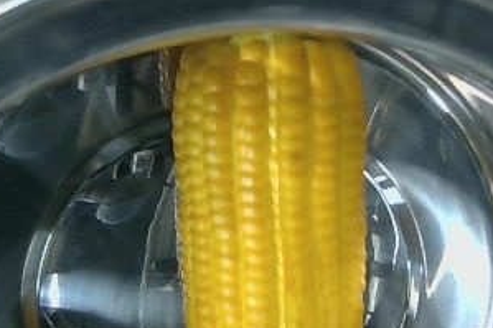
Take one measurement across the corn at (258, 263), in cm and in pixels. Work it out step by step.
True size ≈ 4.9 cm
Edge pixels: (183, 263), (365, 263)
Size in pixels = 365 − 183 = 182 px
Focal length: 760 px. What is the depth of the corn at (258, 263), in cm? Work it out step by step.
Distance = focal length × true size ÷ size in pixels = 760 × 4.9 ÷ 182 = 20.5 cm
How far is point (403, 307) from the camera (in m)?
0.261
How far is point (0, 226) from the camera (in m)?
0.238
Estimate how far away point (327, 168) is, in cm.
19.7
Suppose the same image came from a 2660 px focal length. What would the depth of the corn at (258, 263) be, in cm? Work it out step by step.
Distance = focal length × true size ÷ size in pixels = 2660 × 4.9 ÷ 182 = 71.6 cm
